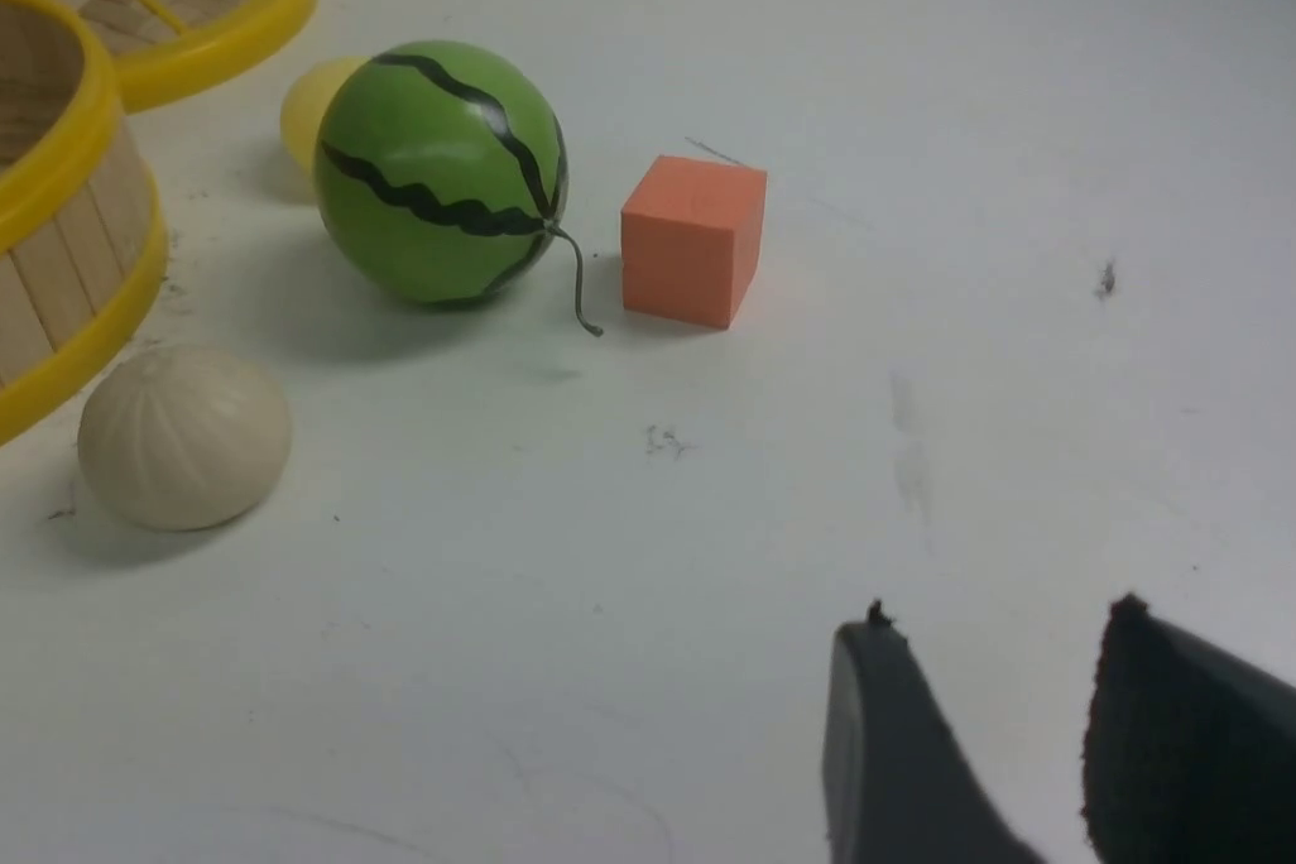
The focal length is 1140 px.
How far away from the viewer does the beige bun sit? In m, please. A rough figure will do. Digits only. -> 0.28
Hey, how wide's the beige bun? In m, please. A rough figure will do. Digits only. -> 0.05
